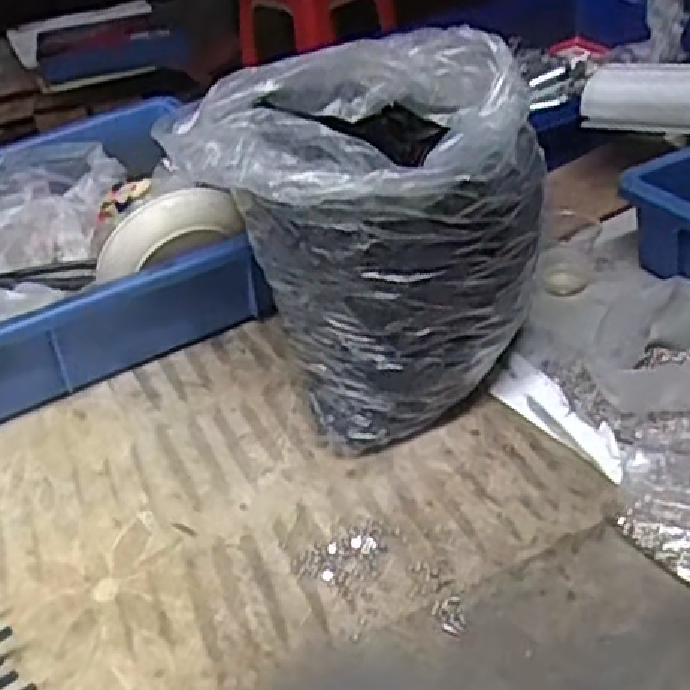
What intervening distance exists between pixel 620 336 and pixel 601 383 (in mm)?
38

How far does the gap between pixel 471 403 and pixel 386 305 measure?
0.366 ft

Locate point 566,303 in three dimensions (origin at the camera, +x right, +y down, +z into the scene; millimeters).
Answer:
(163, -30, 681)

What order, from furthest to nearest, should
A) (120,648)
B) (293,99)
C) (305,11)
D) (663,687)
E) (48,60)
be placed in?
(48,60), (305,11), (293,99), (120,648), (663,687)

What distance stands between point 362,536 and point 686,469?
0.600 ft

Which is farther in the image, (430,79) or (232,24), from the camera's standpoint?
(232,24)

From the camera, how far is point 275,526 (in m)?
0.533

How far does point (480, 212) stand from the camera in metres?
0.493

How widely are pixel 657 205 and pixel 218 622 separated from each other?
408 mm

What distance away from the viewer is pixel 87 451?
0.603 metres

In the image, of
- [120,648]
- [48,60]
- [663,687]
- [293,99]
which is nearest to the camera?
[663,687]

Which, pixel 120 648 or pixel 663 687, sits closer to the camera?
pixel 663 687

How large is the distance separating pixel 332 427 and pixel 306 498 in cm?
4.9

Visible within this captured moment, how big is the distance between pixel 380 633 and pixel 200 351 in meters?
0.287

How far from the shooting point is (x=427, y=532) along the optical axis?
1.712 feet

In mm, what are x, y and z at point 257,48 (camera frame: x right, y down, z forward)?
(-214, -727, 2276)

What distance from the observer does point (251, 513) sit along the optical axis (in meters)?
0.547

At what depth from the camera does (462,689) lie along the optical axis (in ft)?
1.445

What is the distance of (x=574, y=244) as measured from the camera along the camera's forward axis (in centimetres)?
71.6

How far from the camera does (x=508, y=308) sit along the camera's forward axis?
56.1 cm

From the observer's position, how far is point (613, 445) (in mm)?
557

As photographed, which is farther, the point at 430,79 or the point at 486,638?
the point at 430,79

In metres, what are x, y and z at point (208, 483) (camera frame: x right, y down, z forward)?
(-0.084, 0.085, 0.572)
